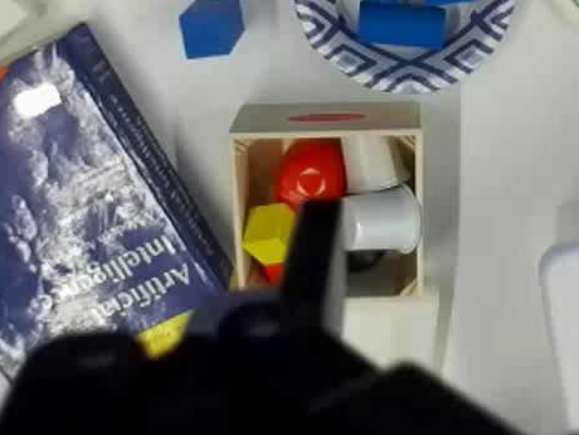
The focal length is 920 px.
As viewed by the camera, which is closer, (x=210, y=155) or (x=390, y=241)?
(x=390, y=241)

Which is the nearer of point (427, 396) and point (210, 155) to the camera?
point (427, 396)

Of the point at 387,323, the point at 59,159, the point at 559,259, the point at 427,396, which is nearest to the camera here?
the point at 427,396

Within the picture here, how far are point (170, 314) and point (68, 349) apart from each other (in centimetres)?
61.7

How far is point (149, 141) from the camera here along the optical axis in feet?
2.301

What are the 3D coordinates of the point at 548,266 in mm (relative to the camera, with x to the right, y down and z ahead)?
(169, 33, 591)

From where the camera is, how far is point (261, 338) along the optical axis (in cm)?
11.5

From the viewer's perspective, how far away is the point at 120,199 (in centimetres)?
69.0

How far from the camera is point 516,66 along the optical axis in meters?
0.660

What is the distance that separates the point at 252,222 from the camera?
66.7cm

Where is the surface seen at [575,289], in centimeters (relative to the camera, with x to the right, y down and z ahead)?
(18.8, 4.8, 59.4)

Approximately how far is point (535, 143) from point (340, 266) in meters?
0.570

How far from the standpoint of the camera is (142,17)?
0.673 meters

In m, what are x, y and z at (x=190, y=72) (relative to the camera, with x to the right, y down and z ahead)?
(-0.071, -0.107, 0.687)

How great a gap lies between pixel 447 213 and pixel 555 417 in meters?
0.214

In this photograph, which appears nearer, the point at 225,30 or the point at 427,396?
the point at 427,396

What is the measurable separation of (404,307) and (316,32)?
0.241 metres

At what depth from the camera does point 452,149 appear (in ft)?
2.271

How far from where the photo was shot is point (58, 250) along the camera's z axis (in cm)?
70.8

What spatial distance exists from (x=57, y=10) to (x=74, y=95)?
0.066 meters

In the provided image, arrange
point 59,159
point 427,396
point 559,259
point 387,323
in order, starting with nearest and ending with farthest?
point 427,396 < point 559,259 < point 59,159 < point 387,323

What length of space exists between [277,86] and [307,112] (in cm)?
3.3

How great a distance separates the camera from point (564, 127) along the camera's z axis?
0.676m
